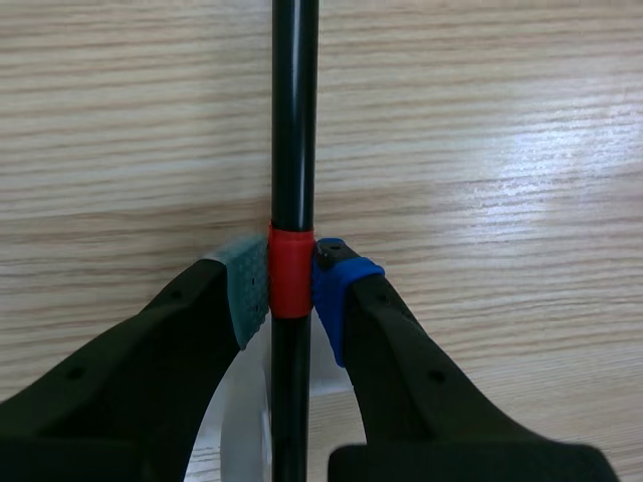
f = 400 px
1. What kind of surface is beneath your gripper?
It is a light surface with a wood-grain pattern.
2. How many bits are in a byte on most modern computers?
Eight bits.
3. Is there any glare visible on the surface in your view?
Yes, there is a bright reflection on the surface toward the upper right.
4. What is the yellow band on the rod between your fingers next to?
The band is red, not yellow; it's between your fingertips.
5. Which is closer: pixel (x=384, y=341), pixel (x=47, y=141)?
pixel (x=384, y=341)
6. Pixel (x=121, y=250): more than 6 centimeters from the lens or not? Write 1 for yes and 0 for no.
1
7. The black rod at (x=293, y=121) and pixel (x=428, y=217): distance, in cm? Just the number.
7.1
